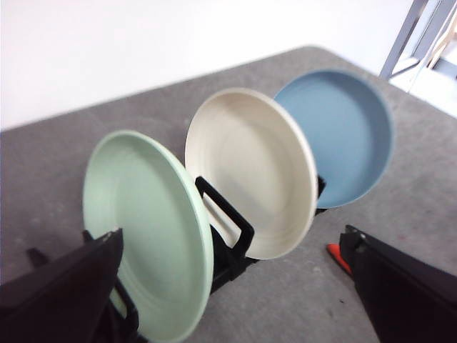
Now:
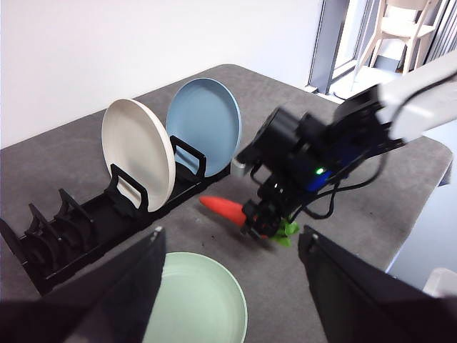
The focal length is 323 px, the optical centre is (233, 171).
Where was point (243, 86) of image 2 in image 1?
hidden
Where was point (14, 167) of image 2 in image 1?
[64, 146]
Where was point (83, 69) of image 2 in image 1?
[158, 30]
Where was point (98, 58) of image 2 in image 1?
[178, 18]
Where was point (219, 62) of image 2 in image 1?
[304, 43]
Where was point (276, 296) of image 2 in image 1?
out of view
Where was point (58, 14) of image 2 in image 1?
out of view
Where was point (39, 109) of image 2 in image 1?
[99, 74]
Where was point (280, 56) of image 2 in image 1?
[363, 43]
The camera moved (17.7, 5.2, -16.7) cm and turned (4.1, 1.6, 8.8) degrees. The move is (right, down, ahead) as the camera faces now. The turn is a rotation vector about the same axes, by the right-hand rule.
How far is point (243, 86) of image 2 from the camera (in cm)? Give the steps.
Same point in image 1: hidden, so can't triangulate
Depth ~ 107.3 cm
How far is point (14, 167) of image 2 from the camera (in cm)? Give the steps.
Same point in image 1: (64, 146)
Lens distortion: small
Without the rotation = (64, 146) rotated by (-4.1, -1.6, -8.8) degrees = (52, 196)
Shift in x = 52 - 14 = 38 px
Pixels from centre = 52 - 233 = -181 px
Depth = (focal length * move right - pixels from centre * move ahead) / shift = (323 * 17.7 - (-181) * (-16.7)) / 38 = (5717.1 - 3022.7) / 38 = 2694.4 / 38 = 70.9 cm
